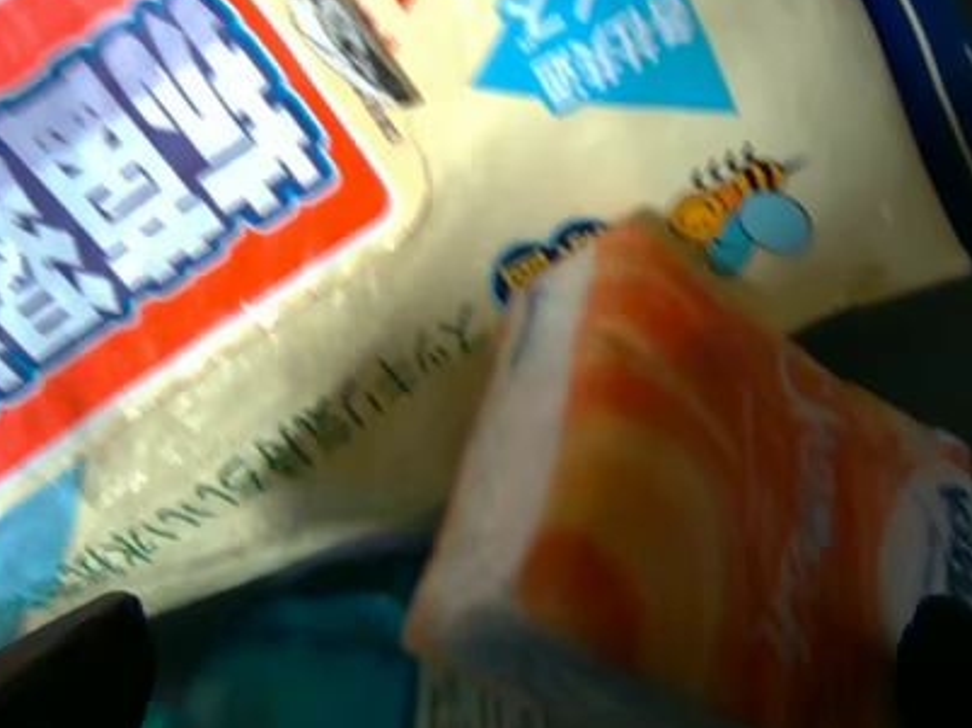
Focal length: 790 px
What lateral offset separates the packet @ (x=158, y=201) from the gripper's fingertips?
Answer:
left: 4.2 centimeters
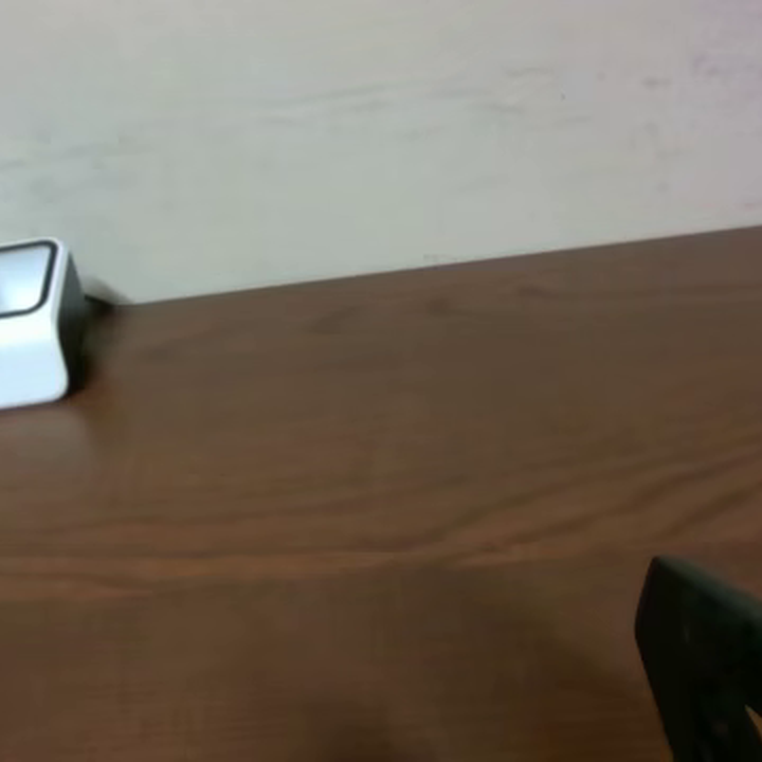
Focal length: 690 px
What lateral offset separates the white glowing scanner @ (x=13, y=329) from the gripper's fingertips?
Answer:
left: 18.0 centimeters
